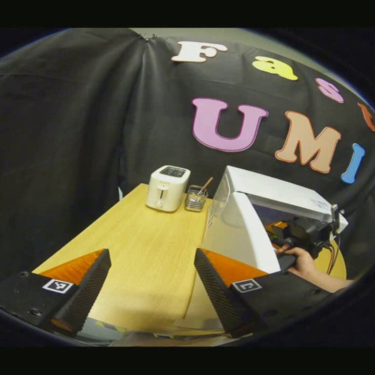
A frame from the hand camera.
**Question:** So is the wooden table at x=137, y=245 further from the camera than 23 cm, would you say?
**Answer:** yep

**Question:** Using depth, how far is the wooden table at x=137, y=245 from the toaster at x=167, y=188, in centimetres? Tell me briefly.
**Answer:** It's about 22.9 cm.

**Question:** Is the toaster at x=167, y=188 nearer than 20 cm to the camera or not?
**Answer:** nope

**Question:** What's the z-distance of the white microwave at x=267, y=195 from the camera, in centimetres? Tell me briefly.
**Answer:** The white microwave at x=267, y=195 sits about 35.8 cm away.

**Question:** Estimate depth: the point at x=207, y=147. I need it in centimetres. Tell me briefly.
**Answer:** About 71.2 cm.

